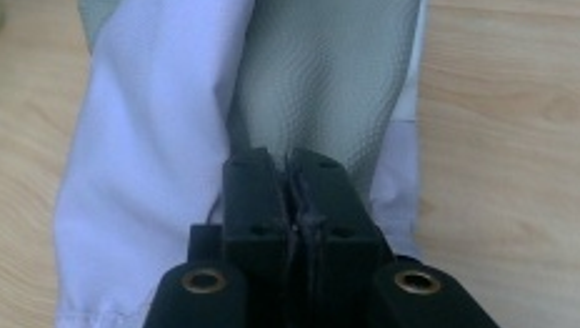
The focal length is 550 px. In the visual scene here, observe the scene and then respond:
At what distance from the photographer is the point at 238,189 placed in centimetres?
9.2

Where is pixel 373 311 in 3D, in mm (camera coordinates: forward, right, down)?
(73, 11, 19)

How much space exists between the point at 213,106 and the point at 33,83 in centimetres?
18.9

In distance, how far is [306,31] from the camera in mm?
141

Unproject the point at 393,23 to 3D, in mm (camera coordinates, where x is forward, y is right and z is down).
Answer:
(147, 26, -37)

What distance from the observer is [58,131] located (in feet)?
0.791

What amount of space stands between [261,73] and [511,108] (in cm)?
13.7

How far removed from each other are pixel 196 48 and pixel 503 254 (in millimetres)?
132

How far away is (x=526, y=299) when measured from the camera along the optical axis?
182mm

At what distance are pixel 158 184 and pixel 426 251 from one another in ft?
0.360

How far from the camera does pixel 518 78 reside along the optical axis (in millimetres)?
238

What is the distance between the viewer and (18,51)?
27.7cm

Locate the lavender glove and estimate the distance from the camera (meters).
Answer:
(196, 76), 0.113 meters

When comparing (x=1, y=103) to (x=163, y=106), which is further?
(x=1, y=103)

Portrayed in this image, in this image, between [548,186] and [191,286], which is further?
[548,186]

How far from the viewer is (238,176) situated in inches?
3.78

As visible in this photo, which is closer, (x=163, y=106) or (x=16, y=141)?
(x=163, y=106)

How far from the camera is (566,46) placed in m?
0.247
